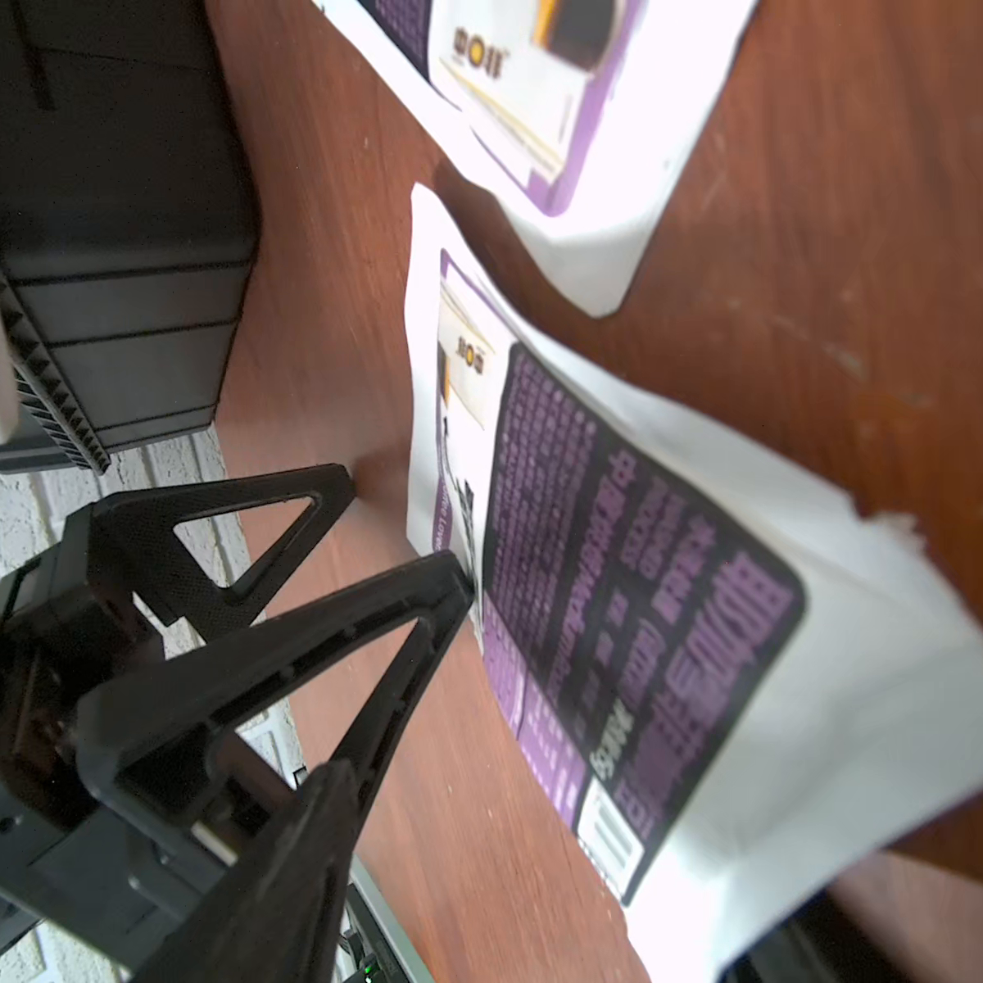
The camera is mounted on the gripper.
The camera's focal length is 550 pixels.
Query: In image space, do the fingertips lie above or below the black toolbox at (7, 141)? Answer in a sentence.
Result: The fingertips appear below the black toolbox at (7, 141) in the picture.
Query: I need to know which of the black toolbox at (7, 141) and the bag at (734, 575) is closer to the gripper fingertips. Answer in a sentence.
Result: Of the black toolbox and the bag at (734, 575), the one closer to the gripper's fingertips is the bag.
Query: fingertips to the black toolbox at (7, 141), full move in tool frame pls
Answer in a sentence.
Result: Using the gripper's own axes, the move from the fingertips to the black toolbox at (7, 141) is 17.5 cm left, 10.1 cm up and 15.1 cm forward.
